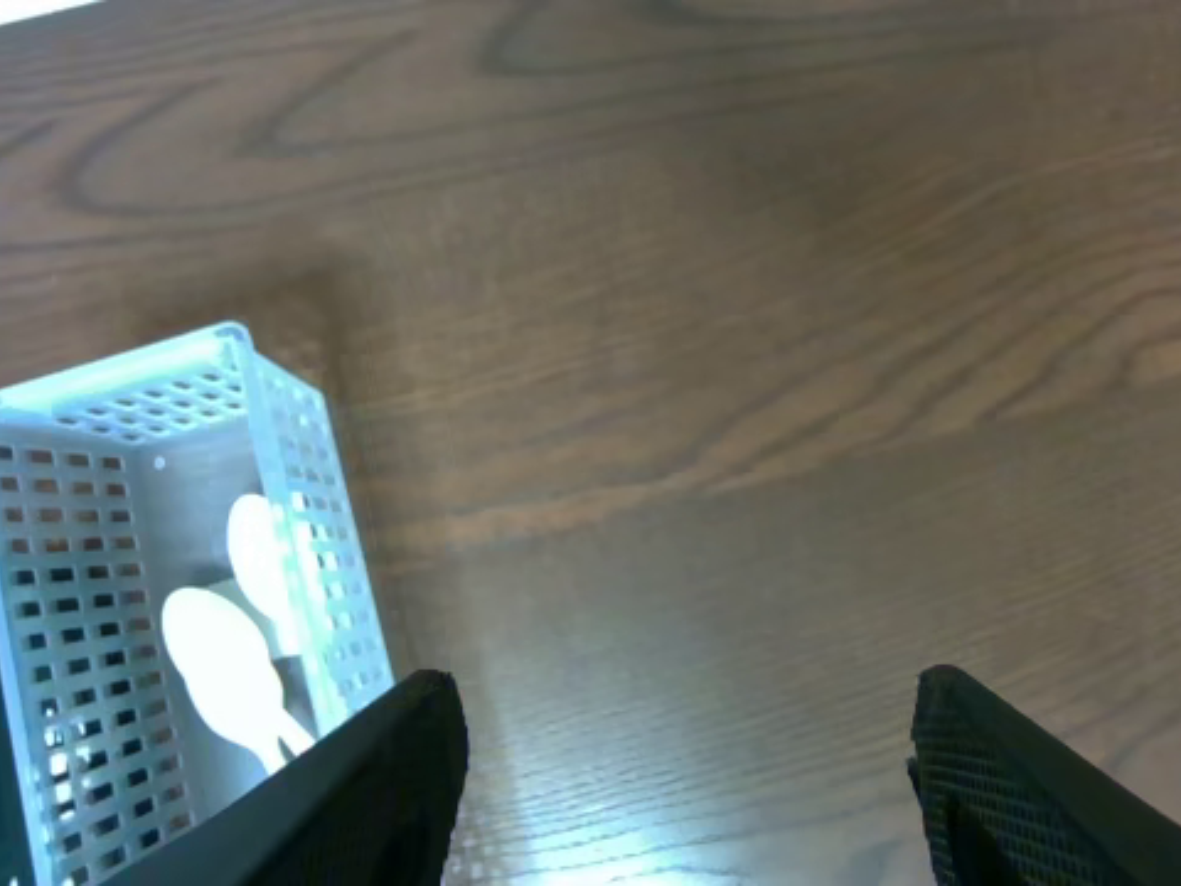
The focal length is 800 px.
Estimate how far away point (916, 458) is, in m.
0.399
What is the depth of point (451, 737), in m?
0.093
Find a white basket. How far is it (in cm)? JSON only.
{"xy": [116, 446], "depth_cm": 39.2}
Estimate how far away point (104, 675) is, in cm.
35.1
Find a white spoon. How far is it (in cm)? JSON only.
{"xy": [215, 641], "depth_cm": 37.7}
